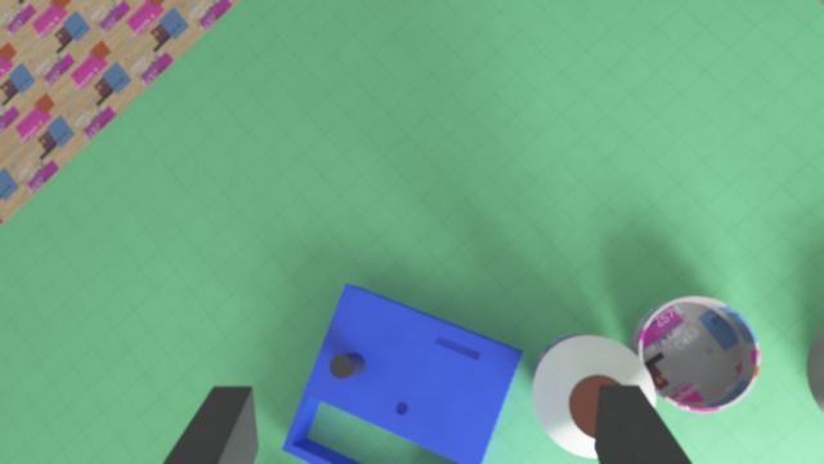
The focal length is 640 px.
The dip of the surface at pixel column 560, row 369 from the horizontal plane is 63°.
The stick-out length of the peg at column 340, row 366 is 3.6cm.
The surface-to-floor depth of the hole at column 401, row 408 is 0.5cm.
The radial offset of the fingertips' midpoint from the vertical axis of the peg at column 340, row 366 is 12.0cm.
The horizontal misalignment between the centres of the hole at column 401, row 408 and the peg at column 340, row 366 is 5.0cm.
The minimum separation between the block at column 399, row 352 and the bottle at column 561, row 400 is 1.4cm.
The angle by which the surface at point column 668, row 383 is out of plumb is 90°.
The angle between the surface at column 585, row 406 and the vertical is 90°.
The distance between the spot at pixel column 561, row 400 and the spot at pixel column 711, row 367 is 20.2cm.
